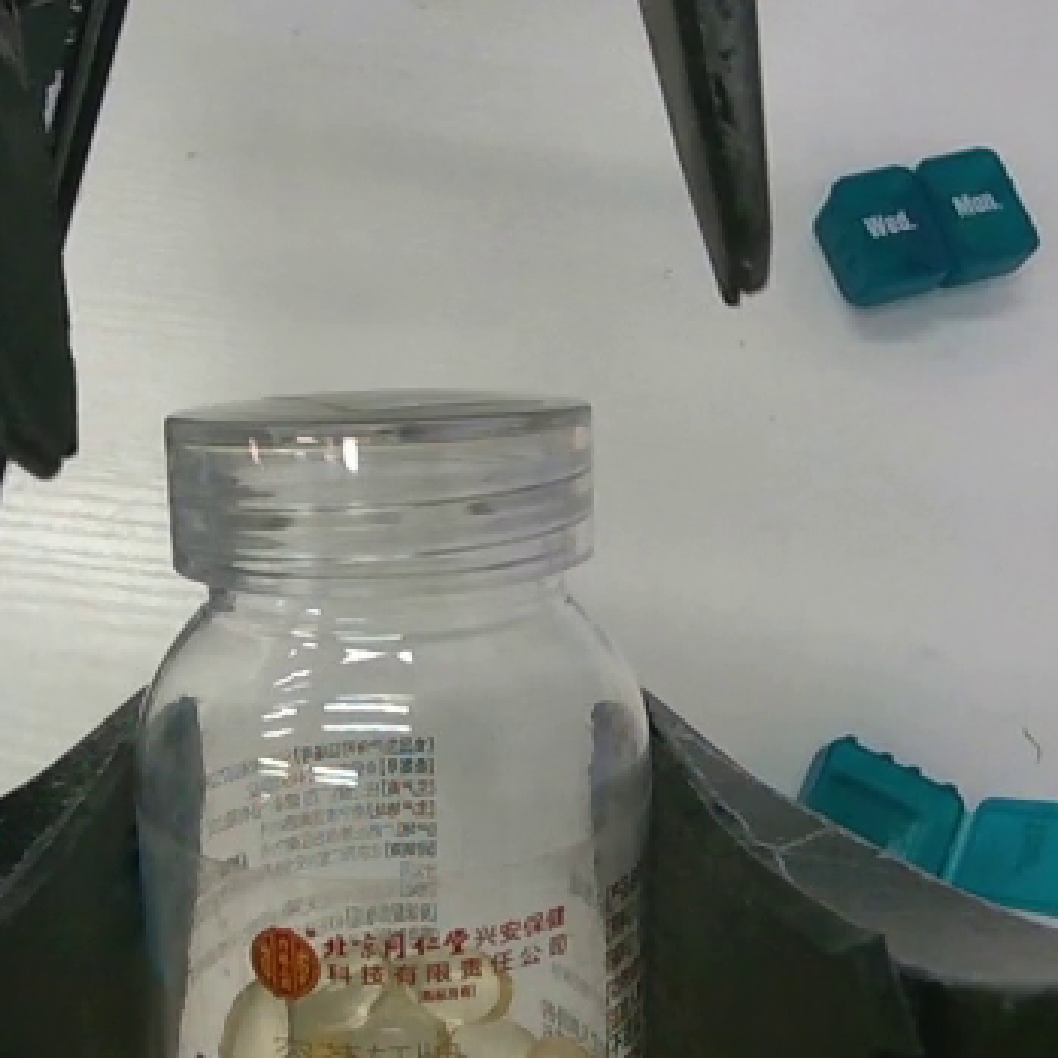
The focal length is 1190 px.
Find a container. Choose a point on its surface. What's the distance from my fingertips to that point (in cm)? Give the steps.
Where the fingertips would meet: pixel (403, 707), depth ≈ 14.9 cm
Container: pixel (395, 735), depth ≈ 9.5 cm
Forward = object depth - fingertip depth = 9.5 - 14.9 = -5.4 cm
Right of the fingertips ≈ 0.0 cm
Down from the fingertips ≈ -0.4 cm
Total distance = √(forward² + right² + down²) = √((-5.4)² + 0.0² + (-0.4)²) = 5.4 cm
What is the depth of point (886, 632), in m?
0.343
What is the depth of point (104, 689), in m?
0.331
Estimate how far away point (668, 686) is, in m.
0.336
